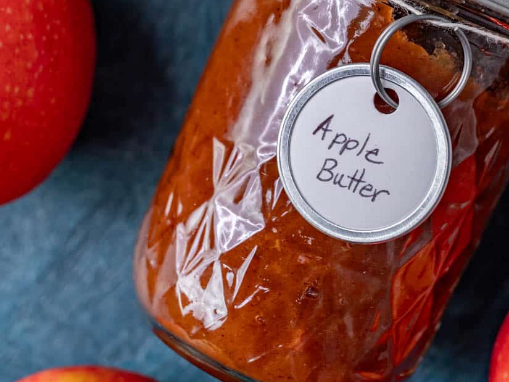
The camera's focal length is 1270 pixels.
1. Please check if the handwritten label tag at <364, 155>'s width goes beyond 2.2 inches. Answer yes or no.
no
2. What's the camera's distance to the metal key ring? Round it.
9 inches
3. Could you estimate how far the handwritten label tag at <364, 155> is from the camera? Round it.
9 inches
